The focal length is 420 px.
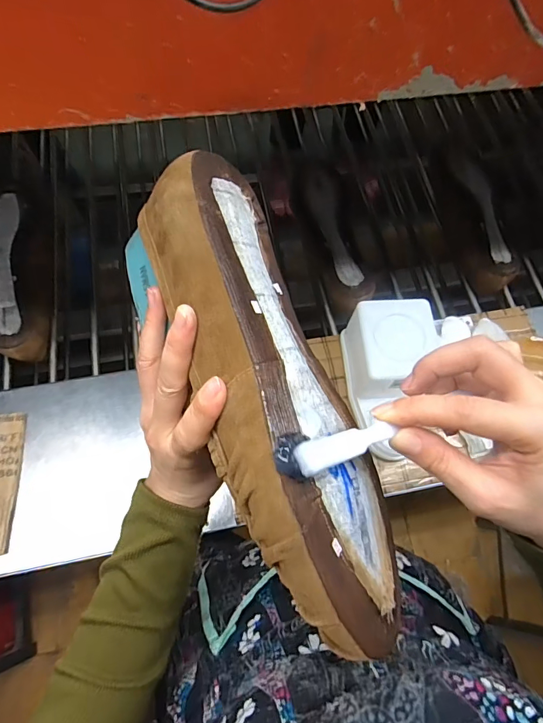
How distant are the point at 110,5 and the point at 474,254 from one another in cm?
65.2

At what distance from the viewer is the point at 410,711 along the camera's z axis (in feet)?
0.63

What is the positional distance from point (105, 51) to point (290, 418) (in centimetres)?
23.6

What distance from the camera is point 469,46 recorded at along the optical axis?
282mm

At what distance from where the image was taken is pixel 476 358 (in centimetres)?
20.7

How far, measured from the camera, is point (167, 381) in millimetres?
231

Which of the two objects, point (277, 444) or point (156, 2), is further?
point (156, 2)

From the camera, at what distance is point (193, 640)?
14.17 inches

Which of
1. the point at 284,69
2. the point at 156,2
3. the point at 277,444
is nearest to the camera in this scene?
the point at 277,444

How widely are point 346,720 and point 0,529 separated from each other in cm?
49.8

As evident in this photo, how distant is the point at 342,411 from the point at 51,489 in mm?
465

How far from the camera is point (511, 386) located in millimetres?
207

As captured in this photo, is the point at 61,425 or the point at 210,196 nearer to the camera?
the point at 210,196

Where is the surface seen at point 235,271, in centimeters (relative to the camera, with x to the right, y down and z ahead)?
(-1.9, -4.8, 22.3)

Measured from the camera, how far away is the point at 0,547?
0.51 m

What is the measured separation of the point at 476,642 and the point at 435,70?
45.8 centimetres

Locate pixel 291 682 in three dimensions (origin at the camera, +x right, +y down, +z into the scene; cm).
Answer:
(1.0, 16.0, 20.9)

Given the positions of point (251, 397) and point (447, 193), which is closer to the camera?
point (251, 397)

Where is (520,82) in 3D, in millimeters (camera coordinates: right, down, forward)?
(188, -211, 316)

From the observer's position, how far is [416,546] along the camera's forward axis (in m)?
0.79

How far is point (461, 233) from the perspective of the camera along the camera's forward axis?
0.74 metres

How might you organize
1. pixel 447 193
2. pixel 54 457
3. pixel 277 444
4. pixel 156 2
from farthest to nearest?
1. pixel 447 193
2. pixel 54 457
3. pixel 156 2
4. pixel 277 444

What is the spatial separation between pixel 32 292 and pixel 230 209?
21.16 inches
